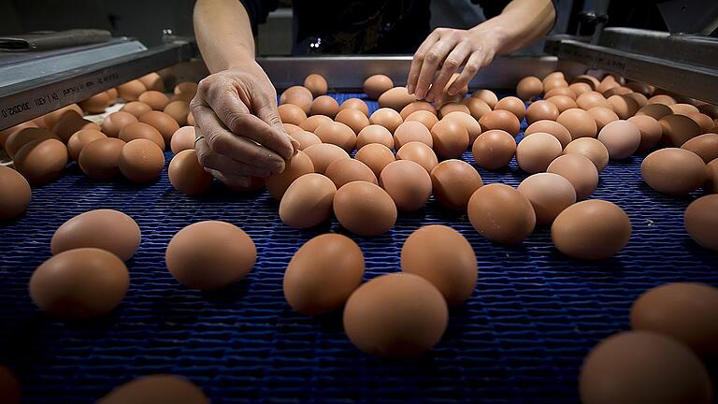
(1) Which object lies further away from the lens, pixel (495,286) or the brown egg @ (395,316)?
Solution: pixel (495,286)
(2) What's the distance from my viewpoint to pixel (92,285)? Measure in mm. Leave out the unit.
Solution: 288
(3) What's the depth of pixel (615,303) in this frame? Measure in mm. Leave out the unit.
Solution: 308
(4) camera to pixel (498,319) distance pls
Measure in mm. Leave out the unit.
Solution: 300
